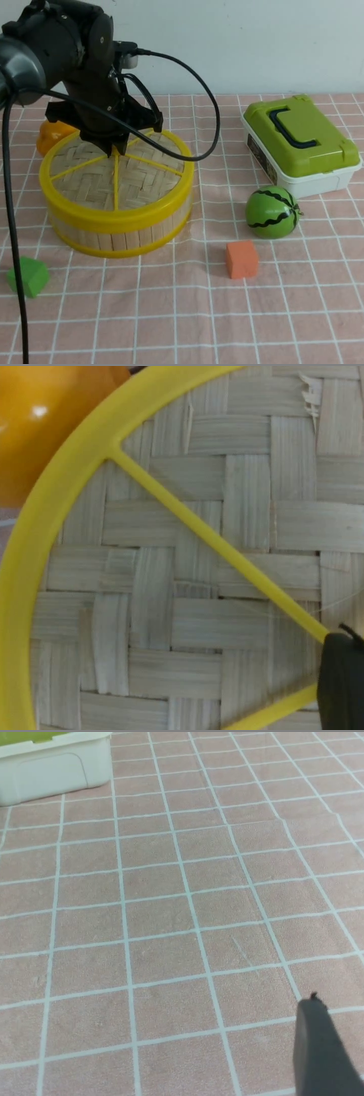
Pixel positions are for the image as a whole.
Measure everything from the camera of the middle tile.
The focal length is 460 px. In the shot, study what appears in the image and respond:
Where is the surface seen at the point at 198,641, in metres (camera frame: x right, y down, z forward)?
(0.005, 0.027, 0.132)

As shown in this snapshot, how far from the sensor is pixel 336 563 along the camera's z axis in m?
0.13

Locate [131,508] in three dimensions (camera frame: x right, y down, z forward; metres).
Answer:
(-0.016, -0.012, 0.142)

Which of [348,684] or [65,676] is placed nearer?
[348,684]

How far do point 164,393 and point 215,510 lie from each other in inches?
1.71

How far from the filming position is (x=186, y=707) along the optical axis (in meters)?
0.13

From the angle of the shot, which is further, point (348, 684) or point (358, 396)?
point (358, 396)

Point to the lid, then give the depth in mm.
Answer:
(246, 518), 135 mm

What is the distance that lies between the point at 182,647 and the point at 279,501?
0.05 metres

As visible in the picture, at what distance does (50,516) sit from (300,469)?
7.9 centimetres

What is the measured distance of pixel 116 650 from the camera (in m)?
0.14

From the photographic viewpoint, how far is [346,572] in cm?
12.9

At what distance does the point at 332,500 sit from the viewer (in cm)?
13.5

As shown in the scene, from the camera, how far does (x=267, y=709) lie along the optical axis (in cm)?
12.6

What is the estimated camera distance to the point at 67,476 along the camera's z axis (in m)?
0.15

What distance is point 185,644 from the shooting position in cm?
13.3

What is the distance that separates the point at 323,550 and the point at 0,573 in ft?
0.33

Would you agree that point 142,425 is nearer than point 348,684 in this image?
No
